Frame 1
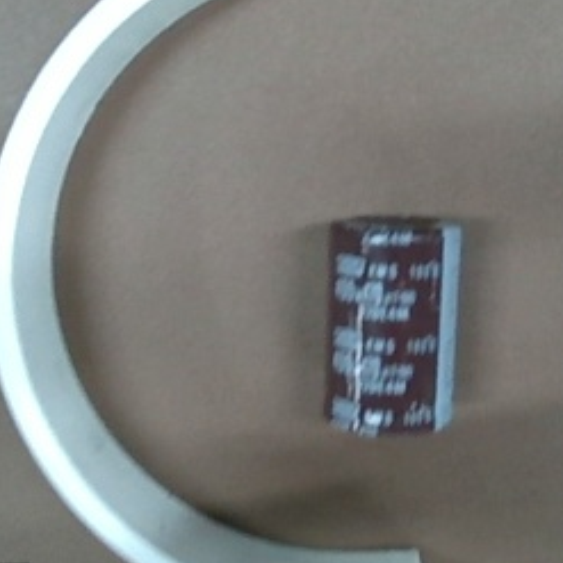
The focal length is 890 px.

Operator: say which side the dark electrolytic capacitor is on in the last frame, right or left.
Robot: Right
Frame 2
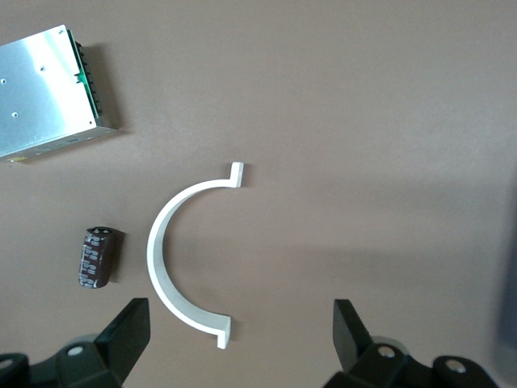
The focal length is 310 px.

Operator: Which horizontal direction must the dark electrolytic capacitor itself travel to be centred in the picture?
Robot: Right
